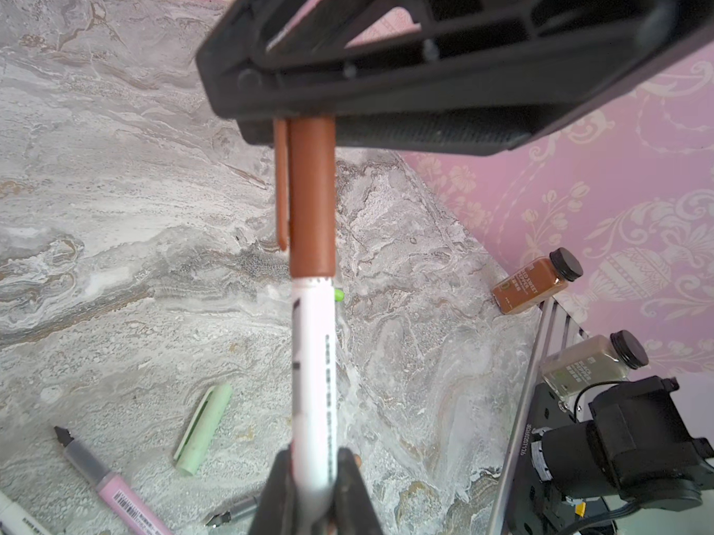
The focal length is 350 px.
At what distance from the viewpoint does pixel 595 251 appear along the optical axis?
61.0 centimetres

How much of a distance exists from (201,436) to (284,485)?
18.3 cm

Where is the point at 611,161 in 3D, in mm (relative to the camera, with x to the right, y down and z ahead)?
(362, -144, 555)

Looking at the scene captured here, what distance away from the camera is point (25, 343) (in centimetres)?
20.0

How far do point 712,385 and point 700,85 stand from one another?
369mm

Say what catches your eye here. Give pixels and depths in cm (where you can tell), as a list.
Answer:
- brown pen cap (311, 197)
- white pen (311, 371): 7.7 cm

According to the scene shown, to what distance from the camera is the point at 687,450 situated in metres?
0.303

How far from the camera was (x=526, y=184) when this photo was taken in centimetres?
61.6

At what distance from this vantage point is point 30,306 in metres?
0.211

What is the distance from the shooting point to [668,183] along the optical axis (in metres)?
0.536

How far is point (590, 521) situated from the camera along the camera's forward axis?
362 millimetres

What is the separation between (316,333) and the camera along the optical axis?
7.7 cm

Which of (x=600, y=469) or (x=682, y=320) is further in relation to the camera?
(x=682, y=320)

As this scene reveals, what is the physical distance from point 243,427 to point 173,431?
1.92 inches

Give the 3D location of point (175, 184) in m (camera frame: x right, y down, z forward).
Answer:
(-0.178, -0.076, 0.326)

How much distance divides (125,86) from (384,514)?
18.02 inches

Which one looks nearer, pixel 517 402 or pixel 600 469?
pixel 600 469

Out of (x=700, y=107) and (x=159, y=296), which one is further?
(x=700, y=107)
